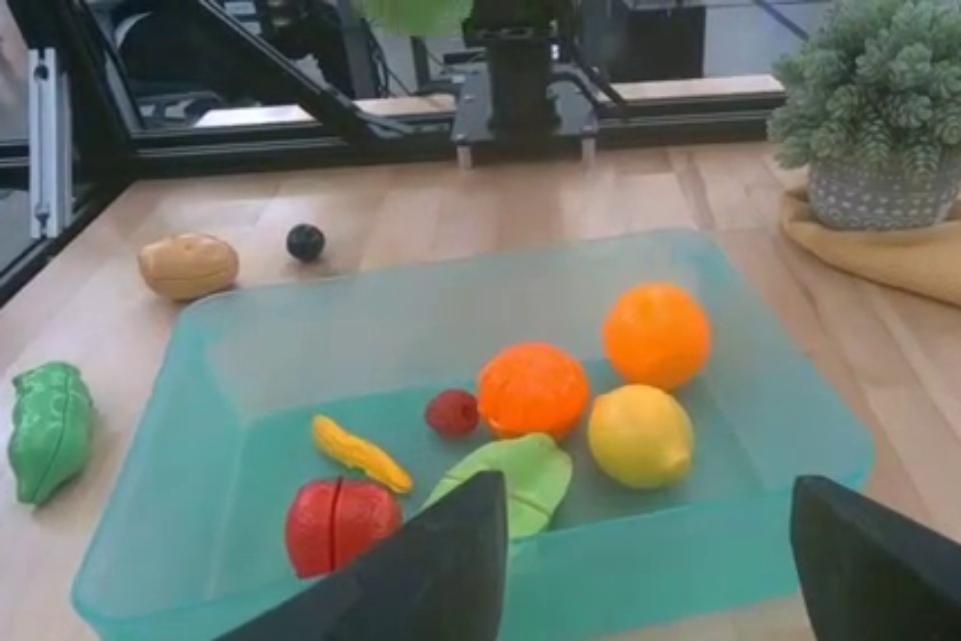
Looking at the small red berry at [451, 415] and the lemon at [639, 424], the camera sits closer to the lemon.
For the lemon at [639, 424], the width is 4.4 centimeters.
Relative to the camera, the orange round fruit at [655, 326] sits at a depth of 34.2 centimeters.
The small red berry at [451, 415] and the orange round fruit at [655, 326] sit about 10.5 centimeters from each other.
